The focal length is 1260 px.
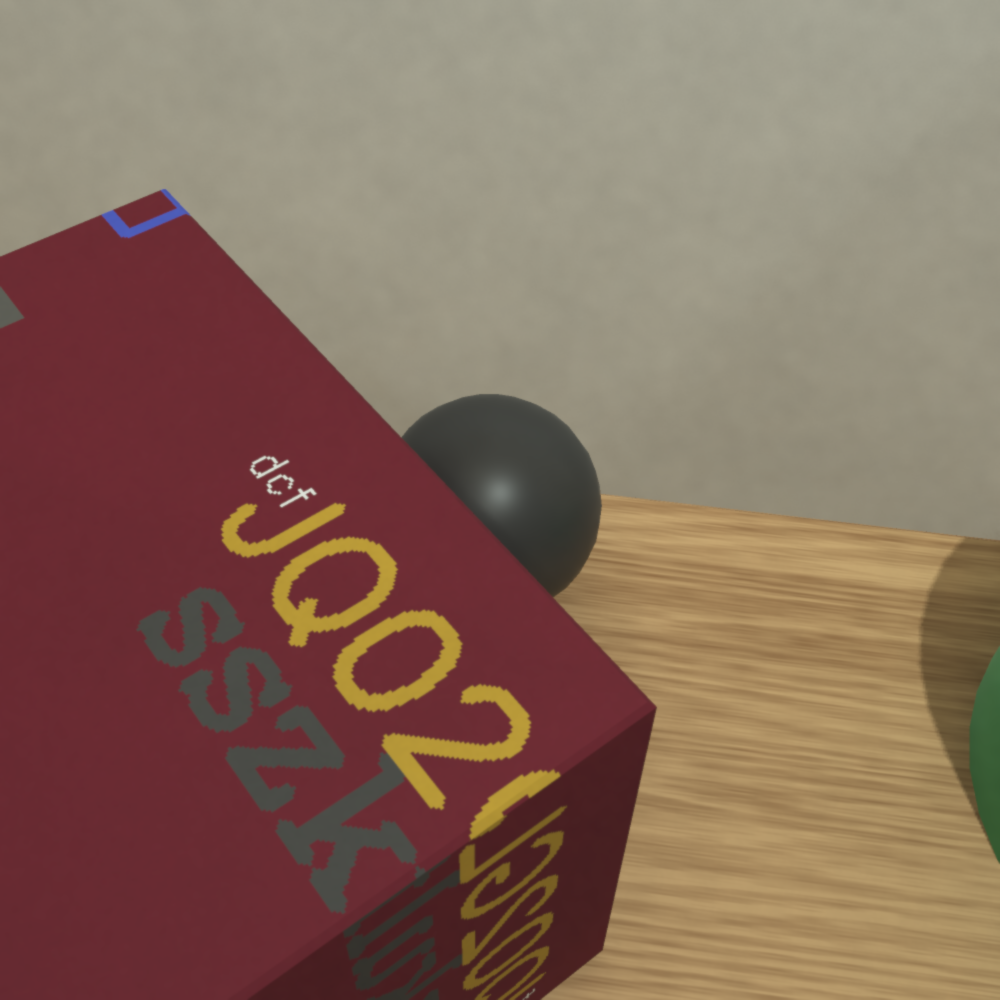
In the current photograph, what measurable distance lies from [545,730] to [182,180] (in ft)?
1.883

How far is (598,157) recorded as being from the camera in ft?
1.972

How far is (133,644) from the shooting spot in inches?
5.44

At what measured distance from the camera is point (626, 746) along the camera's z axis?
0.450 ft

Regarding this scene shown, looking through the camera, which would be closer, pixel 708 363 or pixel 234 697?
pixel 234 697

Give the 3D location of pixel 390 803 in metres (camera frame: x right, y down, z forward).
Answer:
(-0.011, 0.031, 0.127)

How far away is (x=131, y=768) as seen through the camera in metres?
0.129

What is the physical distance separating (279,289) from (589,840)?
58.4cm

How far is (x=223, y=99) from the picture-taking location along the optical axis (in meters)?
0.605

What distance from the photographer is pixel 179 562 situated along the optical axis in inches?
5.72

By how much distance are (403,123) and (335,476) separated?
1.583 ft

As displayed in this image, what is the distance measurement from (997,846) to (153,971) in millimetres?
144

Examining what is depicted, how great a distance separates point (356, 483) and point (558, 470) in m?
0.063

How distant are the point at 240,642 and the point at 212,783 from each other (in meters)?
0.017

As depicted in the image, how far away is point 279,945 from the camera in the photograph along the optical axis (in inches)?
4.64

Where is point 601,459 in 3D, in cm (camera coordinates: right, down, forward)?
(6.2, -2.5, 77.1)

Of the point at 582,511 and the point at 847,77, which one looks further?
the point at 847,77

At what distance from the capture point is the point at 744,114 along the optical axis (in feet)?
1.877

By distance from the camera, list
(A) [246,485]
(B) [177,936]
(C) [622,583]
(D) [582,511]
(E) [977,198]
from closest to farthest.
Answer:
(B) [177,936] < (A) [246,485] < (D) [582,511] < (C) [622,583] < (E) [977,198]

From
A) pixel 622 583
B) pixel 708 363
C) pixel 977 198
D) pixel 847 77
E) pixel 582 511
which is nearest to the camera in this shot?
pixel 582 511

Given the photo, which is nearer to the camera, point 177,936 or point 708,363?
point 177,936

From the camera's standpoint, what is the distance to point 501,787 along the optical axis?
5.04 inches

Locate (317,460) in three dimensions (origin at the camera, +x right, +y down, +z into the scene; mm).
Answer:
(-23, -5, 155)
